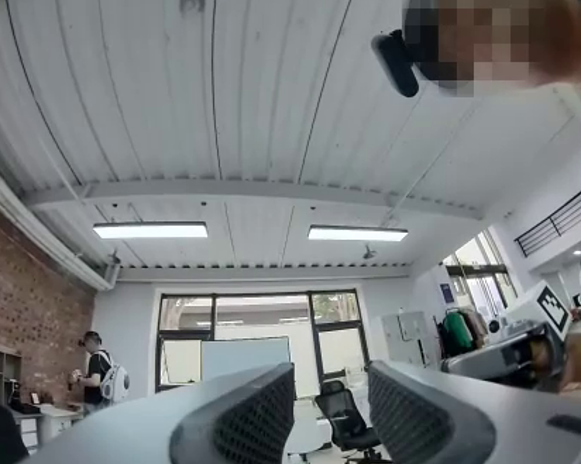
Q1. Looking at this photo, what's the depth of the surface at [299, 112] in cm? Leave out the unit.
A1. 151

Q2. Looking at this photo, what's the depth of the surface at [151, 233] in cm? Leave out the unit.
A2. 197

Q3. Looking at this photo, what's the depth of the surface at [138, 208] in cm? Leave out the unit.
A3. 213

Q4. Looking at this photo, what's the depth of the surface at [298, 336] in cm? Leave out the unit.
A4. 327

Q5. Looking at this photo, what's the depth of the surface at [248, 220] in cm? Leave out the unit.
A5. 253

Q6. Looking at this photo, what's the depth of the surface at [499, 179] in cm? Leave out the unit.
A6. 203

